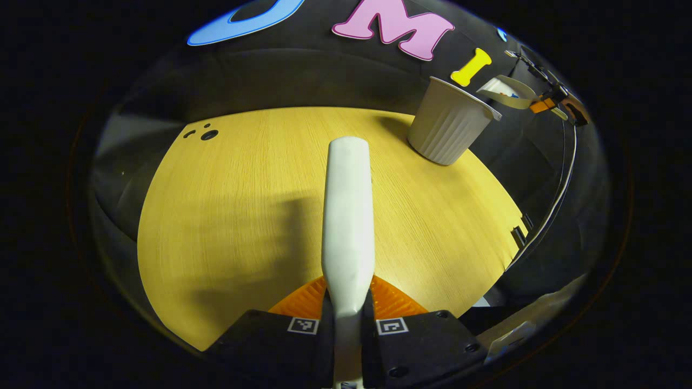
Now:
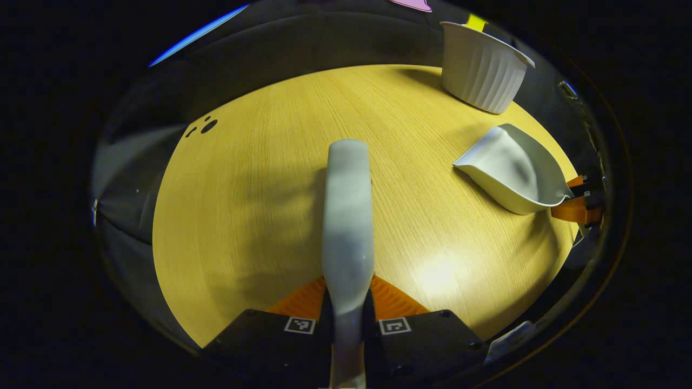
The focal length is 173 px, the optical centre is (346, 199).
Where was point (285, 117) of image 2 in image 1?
[281, 146]
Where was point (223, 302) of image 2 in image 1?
[217, 291]
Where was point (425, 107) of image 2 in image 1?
[387, 155]
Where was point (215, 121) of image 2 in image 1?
[215, 131]
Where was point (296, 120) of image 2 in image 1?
[290, 151]
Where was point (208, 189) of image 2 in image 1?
[209, 192]
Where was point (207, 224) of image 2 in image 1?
[207, 223]
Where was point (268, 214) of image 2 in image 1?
[268, 221]
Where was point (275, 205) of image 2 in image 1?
[273, 215]
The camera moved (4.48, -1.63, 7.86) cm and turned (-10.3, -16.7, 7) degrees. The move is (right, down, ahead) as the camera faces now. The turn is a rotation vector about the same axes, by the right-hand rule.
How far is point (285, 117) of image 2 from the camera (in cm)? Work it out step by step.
Same point in image 1: (281, 146)
Lens distortion: too large to triangulate
Estimated depth ~ 24.3 cm
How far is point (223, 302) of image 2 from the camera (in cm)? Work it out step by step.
Same point in image 1: (217, 291)
Lens distortion: too large to triangulate
Estimated depth ~ 12.7 cm
